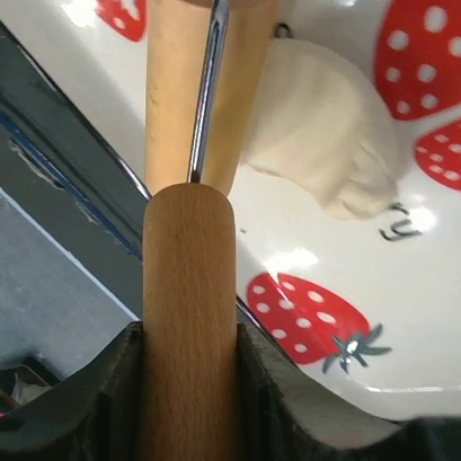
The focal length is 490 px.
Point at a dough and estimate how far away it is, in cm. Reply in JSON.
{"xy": [324, 140], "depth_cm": 19.4}
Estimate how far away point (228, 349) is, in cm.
12.7
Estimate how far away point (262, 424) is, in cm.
7.2
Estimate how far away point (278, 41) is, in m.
0.179
